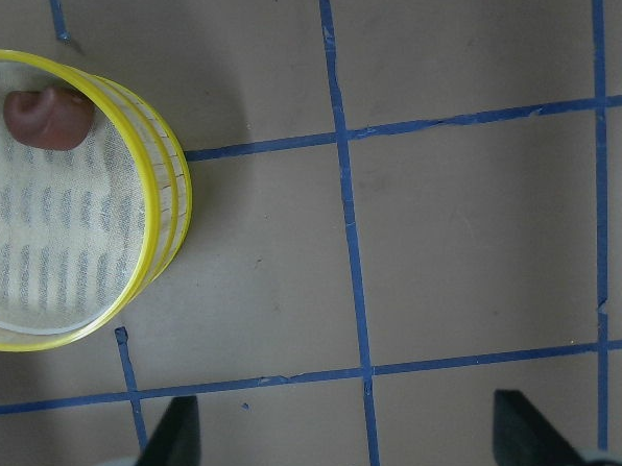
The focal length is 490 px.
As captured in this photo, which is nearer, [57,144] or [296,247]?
[57,144]

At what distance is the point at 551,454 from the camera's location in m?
0.112

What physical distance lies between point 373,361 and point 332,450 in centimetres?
11.1

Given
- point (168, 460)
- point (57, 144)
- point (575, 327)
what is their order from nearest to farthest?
point (168, 460) → point (57, 144) → point (575, 327)

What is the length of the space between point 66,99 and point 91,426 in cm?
35.5

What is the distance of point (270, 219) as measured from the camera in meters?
0.471

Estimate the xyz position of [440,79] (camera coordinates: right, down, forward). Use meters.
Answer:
(0.117, -0.139, 0.438)

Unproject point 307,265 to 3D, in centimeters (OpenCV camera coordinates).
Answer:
(-0.4, 3.2, 47.9)

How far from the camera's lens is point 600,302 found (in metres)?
0.479

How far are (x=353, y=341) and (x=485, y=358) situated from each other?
5.32 inches

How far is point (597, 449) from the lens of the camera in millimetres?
511

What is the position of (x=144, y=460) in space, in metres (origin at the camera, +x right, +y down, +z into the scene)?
(-0.038, 0.052, 0.111)

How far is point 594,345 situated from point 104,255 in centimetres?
47.0

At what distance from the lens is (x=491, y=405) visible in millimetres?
504

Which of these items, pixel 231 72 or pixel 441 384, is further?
pixel 441 384

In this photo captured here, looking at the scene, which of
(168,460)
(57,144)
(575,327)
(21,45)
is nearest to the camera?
(168,460)

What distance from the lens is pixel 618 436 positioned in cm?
50.8

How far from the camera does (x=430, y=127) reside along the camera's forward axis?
44.7 centimetres

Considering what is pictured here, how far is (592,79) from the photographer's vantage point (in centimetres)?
43.5

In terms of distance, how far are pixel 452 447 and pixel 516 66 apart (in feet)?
1.268

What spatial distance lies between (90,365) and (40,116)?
27.8 centimetres

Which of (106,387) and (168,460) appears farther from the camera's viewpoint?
(106,387)

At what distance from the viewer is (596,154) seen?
0.448 m
